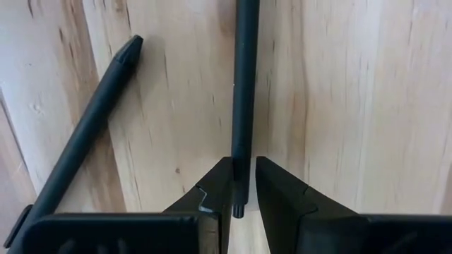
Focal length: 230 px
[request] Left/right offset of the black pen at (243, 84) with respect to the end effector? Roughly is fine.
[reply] For the black pen at (243, 84): 3 millimeters left.
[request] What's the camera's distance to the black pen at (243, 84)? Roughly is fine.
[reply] Maybe 100 millimeters.
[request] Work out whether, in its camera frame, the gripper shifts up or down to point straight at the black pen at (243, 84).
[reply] Go up.
